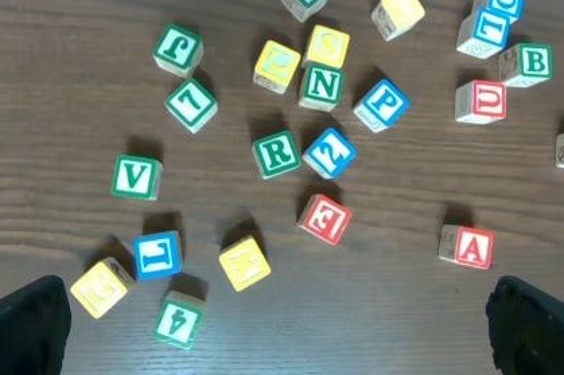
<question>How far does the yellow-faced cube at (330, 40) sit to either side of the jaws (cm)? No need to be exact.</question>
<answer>right by 5 cm</answer>
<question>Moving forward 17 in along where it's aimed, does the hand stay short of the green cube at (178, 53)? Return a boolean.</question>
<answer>false</answer>
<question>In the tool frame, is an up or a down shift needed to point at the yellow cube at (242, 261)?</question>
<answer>down</answer>
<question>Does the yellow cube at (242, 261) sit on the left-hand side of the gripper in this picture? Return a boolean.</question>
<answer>true</answer>
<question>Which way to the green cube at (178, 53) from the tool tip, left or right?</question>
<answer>left</answer>
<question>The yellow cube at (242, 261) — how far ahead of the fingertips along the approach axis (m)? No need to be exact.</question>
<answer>0.19 m</answer>
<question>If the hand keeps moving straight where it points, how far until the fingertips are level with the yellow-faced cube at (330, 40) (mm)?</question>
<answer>291 mm</answer>
